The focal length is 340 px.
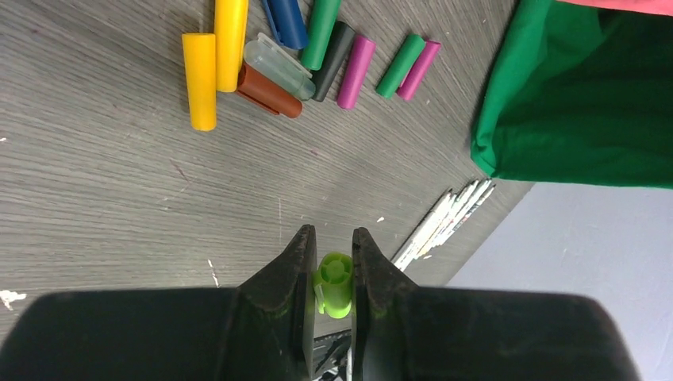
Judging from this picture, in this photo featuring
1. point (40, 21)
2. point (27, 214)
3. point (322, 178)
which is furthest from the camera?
point (322, 178)

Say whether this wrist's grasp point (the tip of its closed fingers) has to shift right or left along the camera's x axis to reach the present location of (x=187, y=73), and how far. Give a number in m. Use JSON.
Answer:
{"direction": "left", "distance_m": 0.058}

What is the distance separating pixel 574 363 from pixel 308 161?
8.12 inches

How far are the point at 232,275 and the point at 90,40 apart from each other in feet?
0.580

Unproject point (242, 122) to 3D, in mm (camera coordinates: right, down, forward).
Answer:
(-49, -37, 178)

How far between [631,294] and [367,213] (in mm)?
627

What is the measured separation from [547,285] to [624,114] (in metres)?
0.513

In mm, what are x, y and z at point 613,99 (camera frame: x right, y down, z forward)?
(258, -87, 315)

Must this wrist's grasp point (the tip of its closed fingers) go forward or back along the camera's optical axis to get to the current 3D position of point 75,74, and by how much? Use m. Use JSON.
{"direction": "back", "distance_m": 0.028}

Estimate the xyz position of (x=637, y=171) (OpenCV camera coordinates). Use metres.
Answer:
(0.242, -0.017, 0.272)

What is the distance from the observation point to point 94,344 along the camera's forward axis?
0.102 feet

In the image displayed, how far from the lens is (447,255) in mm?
627

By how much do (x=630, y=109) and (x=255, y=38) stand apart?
0.334m

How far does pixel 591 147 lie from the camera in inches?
12.07

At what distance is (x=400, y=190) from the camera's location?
0.341 metres

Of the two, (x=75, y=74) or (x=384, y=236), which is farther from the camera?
(x=384, y=236)

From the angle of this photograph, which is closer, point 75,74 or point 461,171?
point 75,74

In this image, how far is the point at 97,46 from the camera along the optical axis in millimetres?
120

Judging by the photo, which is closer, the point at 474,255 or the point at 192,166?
the point at 192,166

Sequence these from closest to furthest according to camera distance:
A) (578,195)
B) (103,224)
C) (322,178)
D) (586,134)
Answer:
(103,224) < (322,178) < (586,134) < (578,195)

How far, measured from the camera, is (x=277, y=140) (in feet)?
0.660

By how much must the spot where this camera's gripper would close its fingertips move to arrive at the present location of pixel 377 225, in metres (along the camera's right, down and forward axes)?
(0.045, 0.016, 0.208)

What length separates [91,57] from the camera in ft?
0.398

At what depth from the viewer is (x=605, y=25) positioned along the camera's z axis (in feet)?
1.049

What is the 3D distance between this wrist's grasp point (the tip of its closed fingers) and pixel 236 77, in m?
0.080

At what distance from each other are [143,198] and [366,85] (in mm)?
144

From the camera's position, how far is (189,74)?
0.448ft
